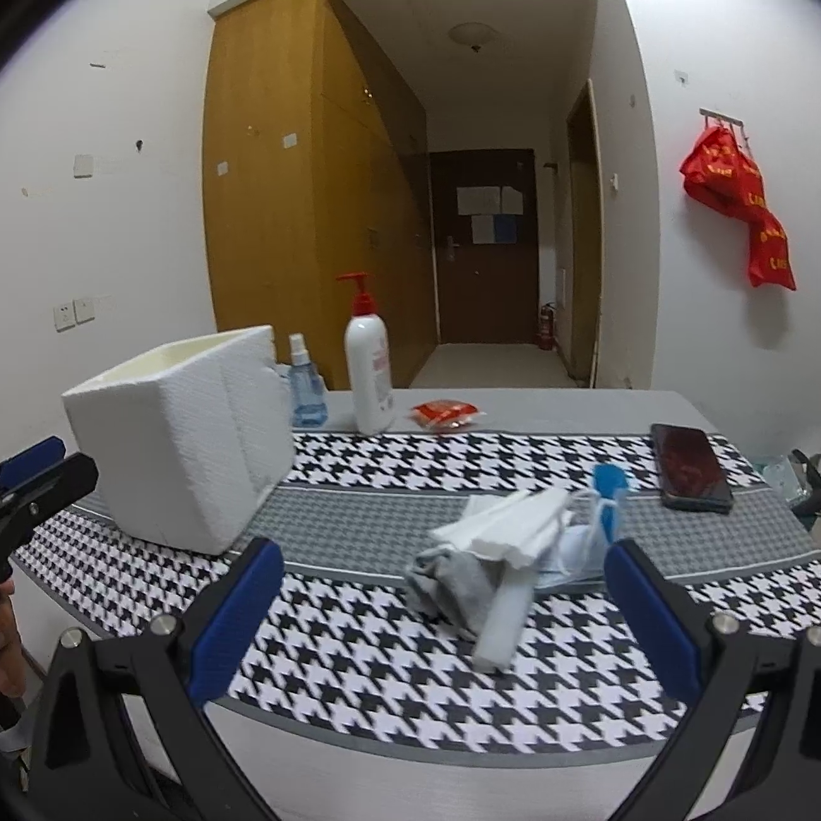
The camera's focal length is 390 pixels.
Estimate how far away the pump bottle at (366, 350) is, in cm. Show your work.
Real size: about 20.0 cm
Edge pixels: (359, 272), (374, 434)
Size in pixels = sqrt((374 - 359)^2 + (434 - 272)^2) = 163 px
Distance = focal length * real size / size in pixels = 390 * 20.0 / 163 = 47.9 cm
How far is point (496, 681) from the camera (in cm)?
18.8
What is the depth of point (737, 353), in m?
1.150
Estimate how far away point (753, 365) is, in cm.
115.4
